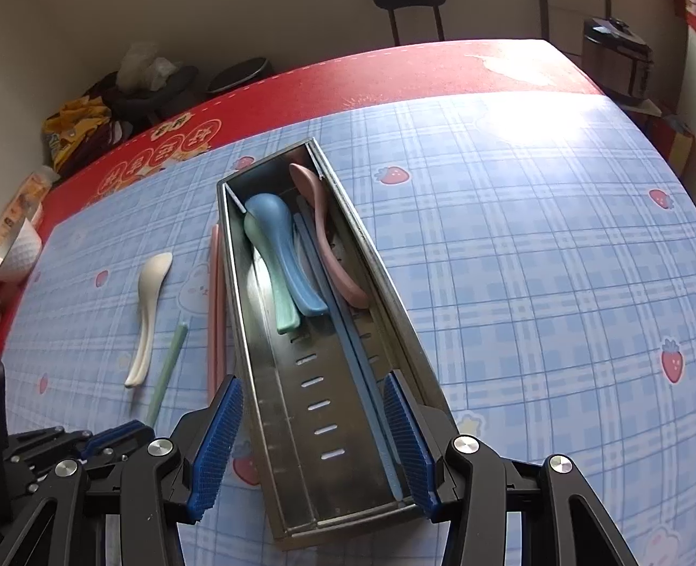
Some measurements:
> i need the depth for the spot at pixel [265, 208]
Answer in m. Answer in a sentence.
In this image, the depth of the spot at pixel [265, 208] is roughly 0.260 meters.
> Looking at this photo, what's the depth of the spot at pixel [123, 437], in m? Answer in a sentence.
The spot at pixel [123, 437] has a depth from the camera of 0.174 meters.
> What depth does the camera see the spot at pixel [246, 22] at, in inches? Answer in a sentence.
Along the camera's viewing axis, the spot at pixel [246, 22] is 35.0 inches out.
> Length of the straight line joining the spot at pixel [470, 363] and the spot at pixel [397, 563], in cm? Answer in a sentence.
Measured point to point, the spot at pixel [470, 363] and the spot at pixel [397, 563] are 12.3 centimeters apart.
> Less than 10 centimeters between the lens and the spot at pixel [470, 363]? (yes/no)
no
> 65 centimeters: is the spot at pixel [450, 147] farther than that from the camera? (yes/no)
no
